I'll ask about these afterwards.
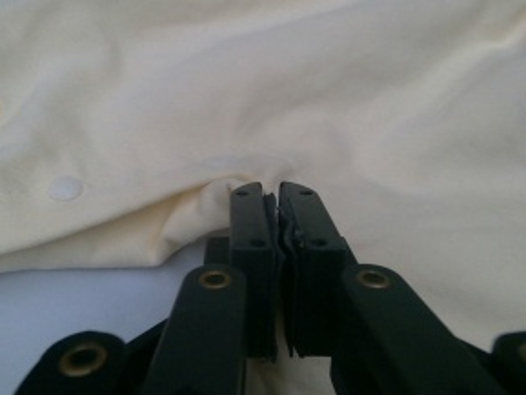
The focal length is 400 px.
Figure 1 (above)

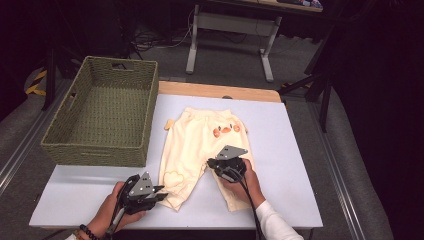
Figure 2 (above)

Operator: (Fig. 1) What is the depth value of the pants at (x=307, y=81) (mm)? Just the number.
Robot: 131
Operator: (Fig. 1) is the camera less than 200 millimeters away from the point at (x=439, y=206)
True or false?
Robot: True.
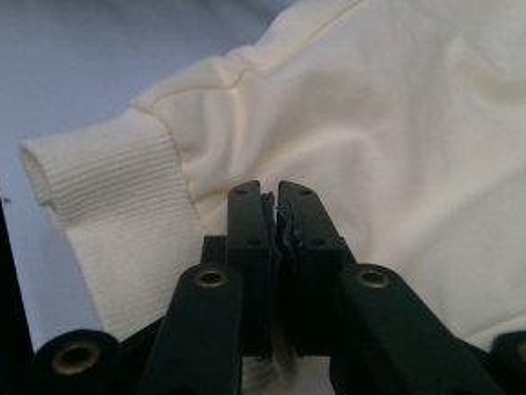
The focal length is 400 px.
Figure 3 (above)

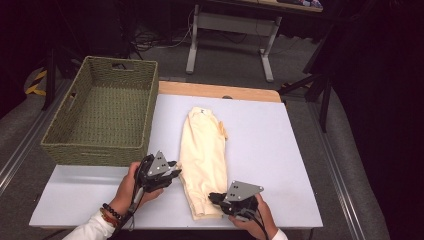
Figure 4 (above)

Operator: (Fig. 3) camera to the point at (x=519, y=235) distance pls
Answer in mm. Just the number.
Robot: 139
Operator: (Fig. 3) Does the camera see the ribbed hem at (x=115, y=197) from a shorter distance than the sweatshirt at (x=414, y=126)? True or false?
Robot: True.
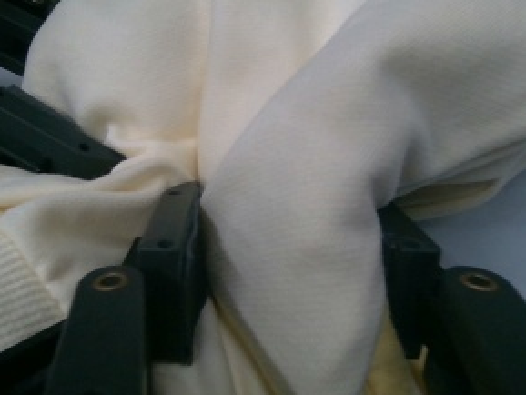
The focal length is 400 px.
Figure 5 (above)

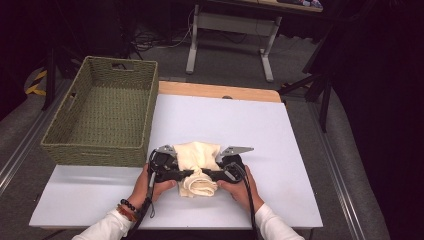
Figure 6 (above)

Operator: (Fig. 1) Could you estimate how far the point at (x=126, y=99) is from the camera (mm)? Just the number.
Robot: 117
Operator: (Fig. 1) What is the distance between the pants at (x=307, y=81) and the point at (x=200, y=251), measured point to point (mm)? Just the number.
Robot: 68
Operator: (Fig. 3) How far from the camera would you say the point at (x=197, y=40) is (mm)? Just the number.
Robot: 207
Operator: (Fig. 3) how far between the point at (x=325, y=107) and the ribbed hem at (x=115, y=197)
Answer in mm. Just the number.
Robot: 86
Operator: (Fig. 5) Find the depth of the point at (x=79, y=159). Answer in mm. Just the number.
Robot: 93
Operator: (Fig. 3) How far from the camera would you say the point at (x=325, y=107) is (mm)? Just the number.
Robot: 153
